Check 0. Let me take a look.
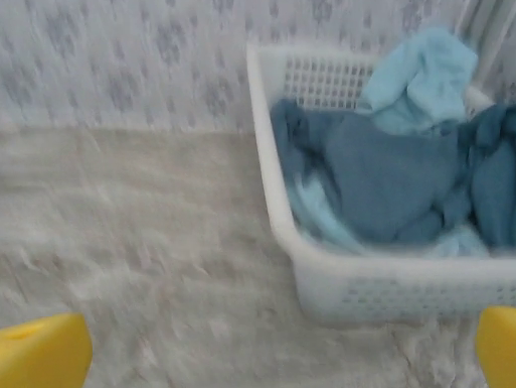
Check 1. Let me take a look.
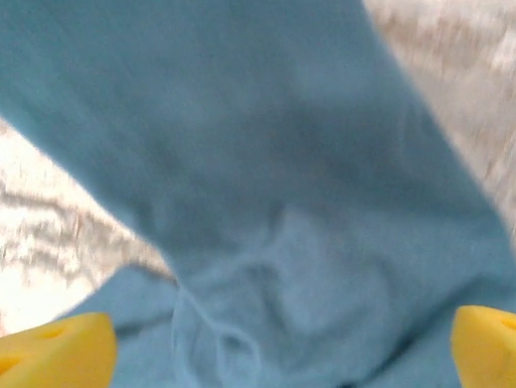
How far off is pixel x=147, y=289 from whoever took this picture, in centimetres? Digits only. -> 31.9
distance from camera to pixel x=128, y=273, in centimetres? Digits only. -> 33.6
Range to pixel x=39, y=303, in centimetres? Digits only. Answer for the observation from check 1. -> 36.6
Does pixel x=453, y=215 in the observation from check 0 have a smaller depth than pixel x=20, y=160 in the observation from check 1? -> yes
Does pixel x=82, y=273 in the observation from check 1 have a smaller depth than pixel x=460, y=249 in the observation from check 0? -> no
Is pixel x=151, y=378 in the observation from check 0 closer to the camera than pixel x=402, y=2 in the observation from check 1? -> yes
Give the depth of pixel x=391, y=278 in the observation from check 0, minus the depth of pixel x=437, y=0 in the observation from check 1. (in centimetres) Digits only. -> -9.4
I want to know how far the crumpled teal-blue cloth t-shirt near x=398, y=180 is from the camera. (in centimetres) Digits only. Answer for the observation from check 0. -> 31.2
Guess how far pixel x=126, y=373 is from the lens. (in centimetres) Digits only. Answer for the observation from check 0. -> 25.4
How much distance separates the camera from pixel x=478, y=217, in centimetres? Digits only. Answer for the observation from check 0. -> 33.5
